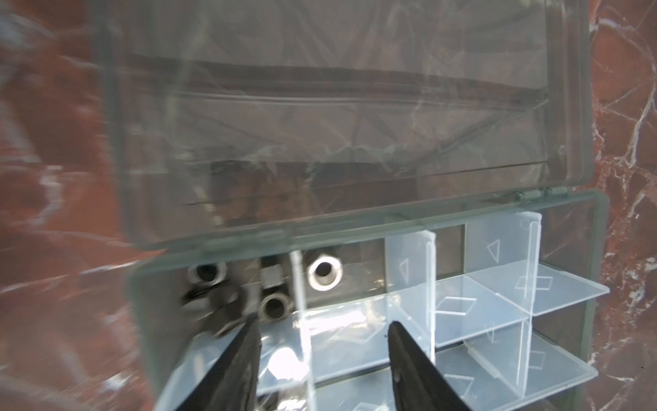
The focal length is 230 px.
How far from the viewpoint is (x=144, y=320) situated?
0.353 feet

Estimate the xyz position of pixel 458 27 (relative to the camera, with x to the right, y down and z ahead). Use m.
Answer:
(0.095, -0.120, 0.168)

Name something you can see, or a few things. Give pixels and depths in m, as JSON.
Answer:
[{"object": "containers", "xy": [409, 271], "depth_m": 0.147}]

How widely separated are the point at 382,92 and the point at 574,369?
0.25 m

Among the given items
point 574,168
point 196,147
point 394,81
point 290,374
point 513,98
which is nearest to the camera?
point 290,374

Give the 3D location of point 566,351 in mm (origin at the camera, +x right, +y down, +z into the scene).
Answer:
(201, 115, 193)

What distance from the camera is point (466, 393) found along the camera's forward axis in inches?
6.63

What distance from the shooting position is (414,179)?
0.584ft

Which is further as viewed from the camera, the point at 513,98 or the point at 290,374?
the point at 513,98

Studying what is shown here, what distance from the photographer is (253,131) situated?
14.7 cm

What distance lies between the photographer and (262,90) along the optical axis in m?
0.14

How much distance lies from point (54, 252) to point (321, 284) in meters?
0.16

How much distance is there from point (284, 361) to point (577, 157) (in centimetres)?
29.7

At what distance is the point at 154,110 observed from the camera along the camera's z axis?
13.4 centimetres

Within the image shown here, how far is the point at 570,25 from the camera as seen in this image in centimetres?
19.0

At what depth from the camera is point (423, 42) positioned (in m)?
0.16

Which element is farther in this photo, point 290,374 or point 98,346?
point 98,346

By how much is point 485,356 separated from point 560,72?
0.755 feet
